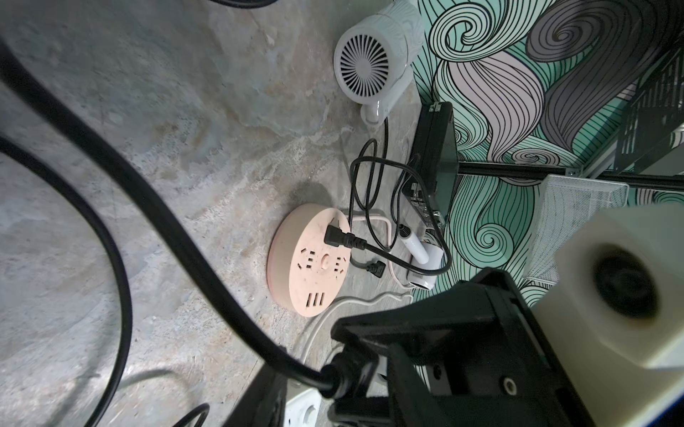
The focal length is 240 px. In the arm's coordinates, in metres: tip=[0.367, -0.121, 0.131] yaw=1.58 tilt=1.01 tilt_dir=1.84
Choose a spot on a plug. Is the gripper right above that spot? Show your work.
Plug: at (335, 379)
Going straight down, the gripper lands at: (183, 273)
Offset right in the image ≈ -0.005 m (as if seen from straight overhead; perspective puts the point's pixel right of the landing spot)
Offset up in the image ≈ -0.007 m
Image right, in the arm's axes = (cos(yaw), sin(yaw)) = (cos(1.58), sin(1.58)) = (-0.009, 1.000)
Image up, in the arm's axes = (-sin(yaw), cos(yaw)) = (-1.000, -0.009)
Move = offset right × image right + offset up × image up = -0.005 × (-0.009, 1.000) + (-0.007) × (-1.000, -0.009) = (0.007, -0.005) m
Target = tip + move = (0.367, -0.121) + (0.007, -0.005) = (0.374, -0.126) m
Length of the move = √(0.007² + (-0.005)²) = 0.009 m
Lined up (within 0.02 m)? 0.009 < 0.02, so yes
